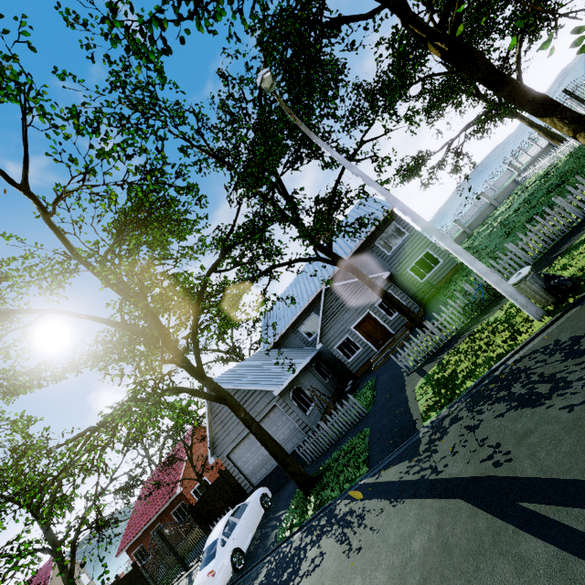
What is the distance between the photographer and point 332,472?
10.5m

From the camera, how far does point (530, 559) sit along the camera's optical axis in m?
3.49

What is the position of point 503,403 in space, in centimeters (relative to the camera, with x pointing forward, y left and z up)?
(609, -439, -231)

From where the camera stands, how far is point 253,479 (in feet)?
56.4

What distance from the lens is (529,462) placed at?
451 cm

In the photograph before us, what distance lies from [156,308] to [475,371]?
1044 centimetres

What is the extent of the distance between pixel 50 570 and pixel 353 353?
4678 cm

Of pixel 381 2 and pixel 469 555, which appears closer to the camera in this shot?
pixel 469 555

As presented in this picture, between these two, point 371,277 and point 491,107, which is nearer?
point 491,107

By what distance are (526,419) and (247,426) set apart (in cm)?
919

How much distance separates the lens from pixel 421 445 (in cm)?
741

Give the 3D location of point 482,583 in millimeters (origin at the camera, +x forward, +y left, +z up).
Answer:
(3730, -2419, -3713)

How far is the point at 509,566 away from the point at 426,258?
18988 millimetres

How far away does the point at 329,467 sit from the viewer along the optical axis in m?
11.0

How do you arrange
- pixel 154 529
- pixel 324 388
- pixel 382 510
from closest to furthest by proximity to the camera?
pixel 382 510, pixel 324 388, pixel 154 529

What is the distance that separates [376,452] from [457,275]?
1384 centimetres

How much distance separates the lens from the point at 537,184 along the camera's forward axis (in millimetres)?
20453

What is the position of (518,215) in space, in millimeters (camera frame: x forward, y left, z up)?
(17906, -13849, 4728)

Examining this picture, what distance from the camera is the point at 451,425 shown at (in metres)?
7.03

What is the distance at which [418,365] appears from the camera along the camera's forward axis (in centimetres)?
1205

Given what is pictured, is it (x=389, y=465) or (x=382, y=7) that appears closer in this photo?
(x=389, y=465)

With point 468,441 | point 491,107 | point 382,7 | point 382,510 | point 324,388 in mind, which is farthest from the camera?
point 324,388

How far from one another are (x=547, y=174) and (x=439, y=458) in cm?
2330
